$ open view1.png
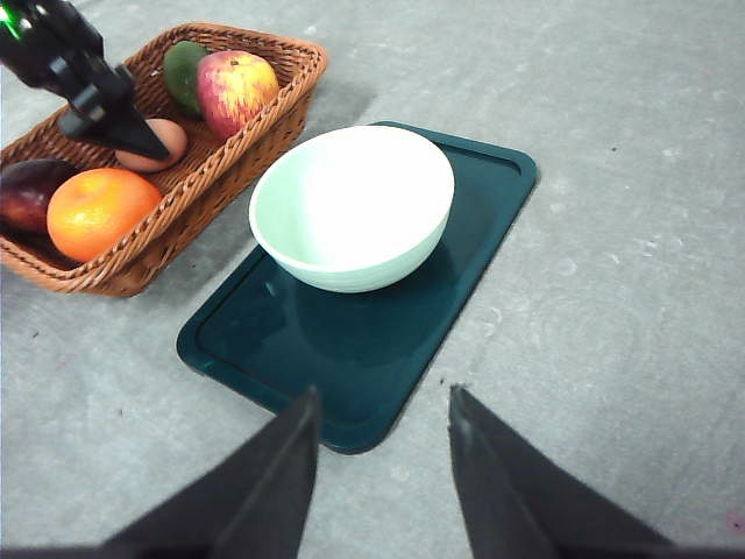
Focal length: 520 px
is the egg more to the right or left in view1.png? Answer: Left
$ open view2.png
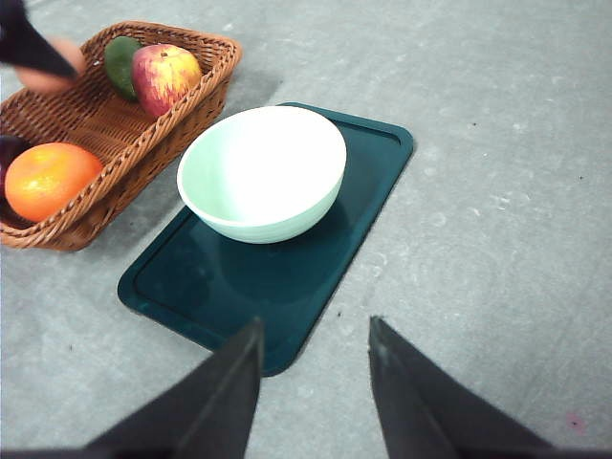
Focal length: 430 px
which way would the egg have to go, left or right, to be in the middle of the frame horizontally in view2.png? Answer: Right
